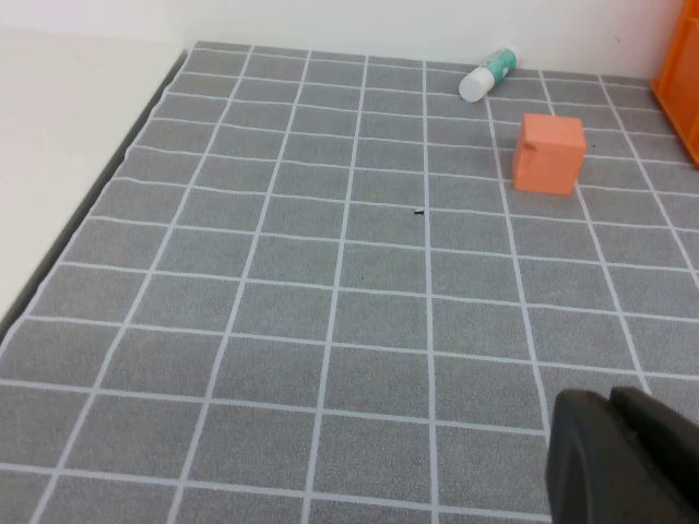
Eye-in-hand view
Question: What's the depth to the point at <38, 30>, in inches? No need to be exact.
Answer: 23 in.

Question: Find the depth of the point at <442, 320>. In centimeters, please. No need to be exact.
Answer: 33 cm.

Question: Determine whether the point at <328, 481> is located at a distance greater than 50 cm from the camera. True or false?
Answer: False.

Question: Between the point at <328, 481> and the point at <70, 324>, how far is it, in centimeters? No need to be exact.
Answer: 15 cm.

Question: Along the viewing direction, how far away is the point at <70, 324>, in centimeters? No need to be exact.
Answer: 32 cm.

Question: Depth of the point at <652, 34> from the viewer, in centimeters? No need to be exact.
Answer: 51 cm.

